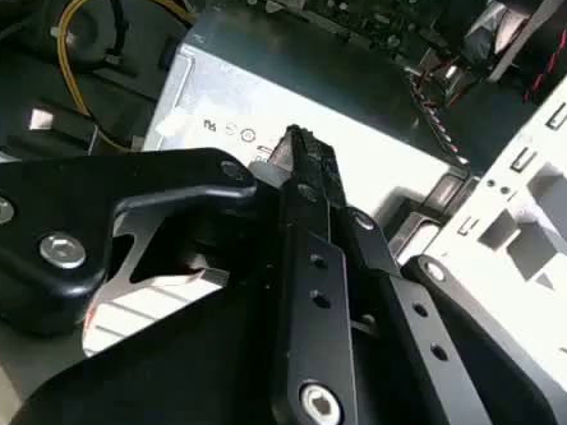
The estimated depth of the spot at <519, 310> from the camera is 19.5 in.
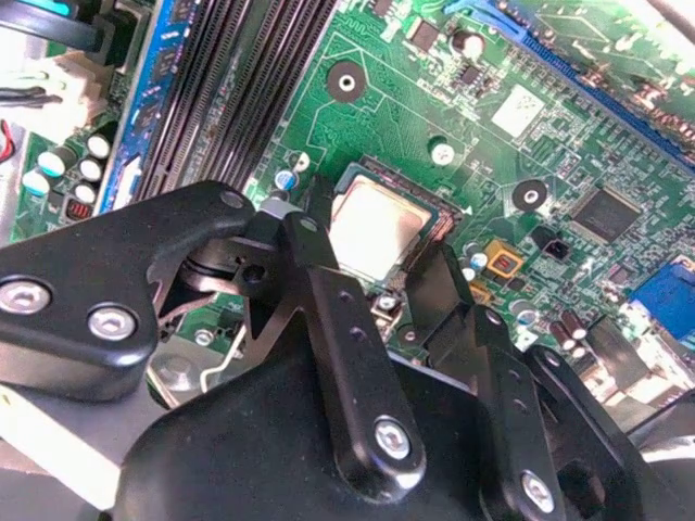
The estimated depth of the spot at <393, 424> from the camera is 2.7 in.
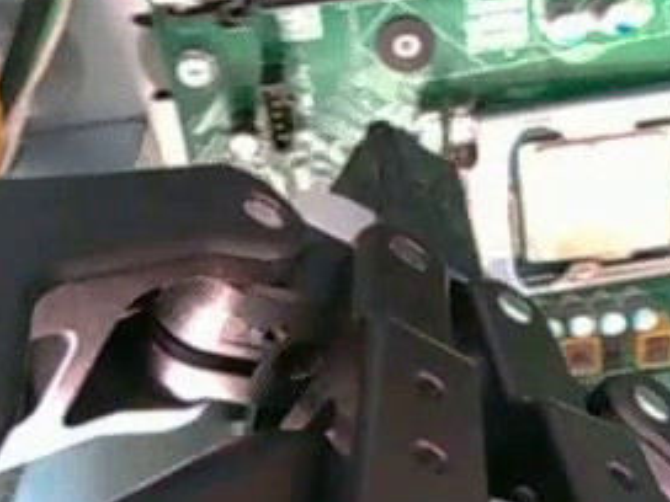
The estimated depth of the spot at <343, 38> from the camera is 7.8 in.
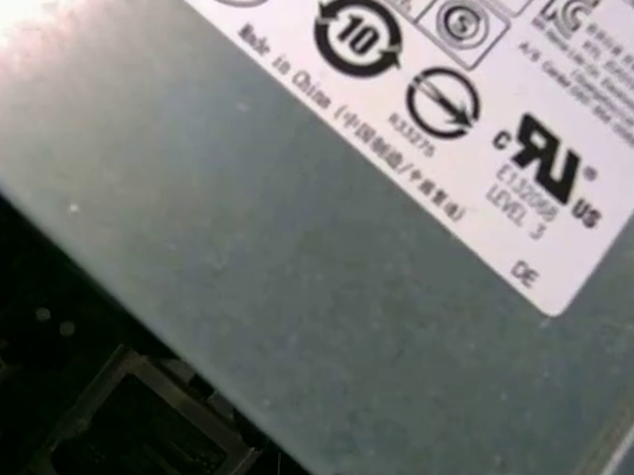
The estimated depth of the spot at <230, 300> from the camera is 1.5 in.
